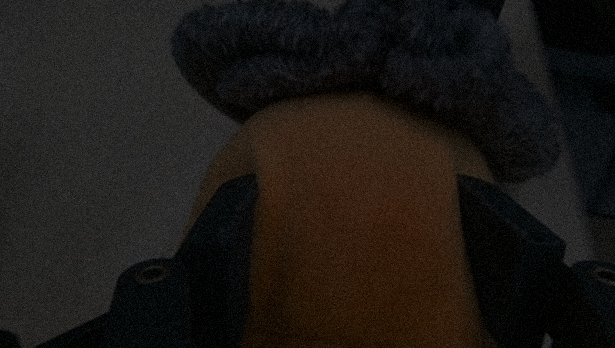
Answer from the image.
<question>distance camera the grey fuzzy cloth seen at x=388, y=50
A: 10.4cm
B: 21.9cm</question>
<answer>A: 10.4cm</answer>
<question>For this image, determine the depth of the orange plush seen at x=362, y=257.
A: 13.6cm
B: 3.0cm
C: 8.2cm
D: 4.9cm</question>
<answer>C: 8.2cm</answer>
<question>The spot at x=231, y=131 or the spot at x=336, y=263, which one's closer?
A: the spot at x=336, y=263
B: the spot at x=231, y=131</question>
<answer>A: the spot at x=336, y=263</answer>
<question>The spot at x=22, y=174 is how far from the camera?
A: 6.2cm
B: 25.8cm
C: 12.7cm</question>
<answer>B: 25.8cm</answer>
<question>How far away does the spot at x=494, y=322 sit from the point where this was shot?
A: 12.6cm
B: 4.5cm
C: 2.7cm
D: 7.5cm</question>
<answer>D: 7.5cm</answer>
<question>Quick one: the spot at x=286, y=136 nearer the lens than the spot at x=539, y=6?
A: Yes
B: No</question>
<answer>A: Yes</answer>
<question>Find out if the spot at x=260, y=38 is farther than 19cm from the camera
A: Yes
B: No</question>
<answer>B: No</answer>
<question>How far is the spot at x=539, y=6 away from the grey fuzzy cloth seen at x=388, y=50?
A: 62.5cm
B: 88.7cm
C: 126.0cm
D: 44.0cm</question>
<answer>C: 126.0cm</answer>
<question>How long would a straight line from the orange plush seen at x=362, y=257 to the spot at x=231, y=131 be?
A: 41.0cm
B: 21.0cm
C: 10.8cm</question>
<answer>B: 21.0cm</answer>
